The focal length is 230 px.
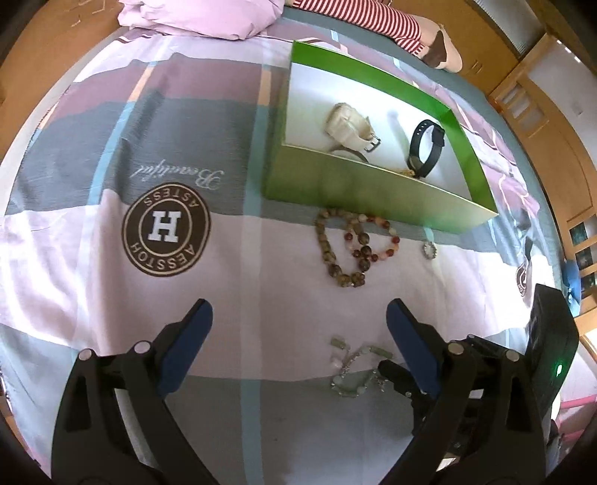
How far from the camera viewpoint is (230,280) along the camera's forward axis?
16.6 cm

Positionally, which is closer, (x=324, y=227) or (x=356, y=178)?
(x=356, y=178)

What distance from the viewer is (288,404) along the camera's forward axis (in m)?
0.143

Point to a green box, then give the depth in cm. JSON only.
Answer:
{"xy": [373, 186], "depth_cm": 17.6}

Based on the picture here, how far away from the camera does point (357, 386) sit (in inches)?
6.35

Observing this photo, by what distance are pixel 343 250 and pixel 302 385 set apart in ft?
0.398

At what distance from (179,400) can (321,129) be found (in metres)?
0.303

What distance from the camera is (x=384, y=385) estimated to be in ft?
0.548

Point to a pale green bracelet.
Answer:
(355, 373)

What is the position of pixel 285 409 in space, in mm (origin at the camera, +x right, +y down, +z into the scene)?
(-10, 133, 140)

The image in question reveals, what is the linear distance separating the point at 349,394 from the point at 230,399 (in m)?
0.097

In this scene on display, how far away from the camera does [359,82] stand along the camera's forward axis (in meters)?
0.263

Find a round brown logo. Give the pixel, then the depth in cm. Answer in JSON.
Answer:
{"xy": [166, 230], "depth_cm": 16.4}

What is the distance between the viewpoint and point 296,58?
23.2 centimetres

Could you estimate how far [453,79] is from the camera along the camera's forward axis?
71.2 cm

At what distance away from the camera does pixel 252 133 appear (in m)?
0.223

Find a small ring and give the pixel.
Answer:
[428,250]

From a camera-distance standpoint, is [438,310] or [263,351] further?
[438,310]

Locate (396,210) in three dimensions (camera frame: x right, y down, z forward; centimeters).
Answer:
(9.7, -2.7, 21.3)

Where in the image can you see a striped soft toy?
(373, 18)

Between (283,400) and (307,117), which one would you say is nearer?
(283,400)

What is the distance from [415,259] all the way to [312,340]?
142mm

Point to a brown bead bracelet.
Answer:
[328,254]
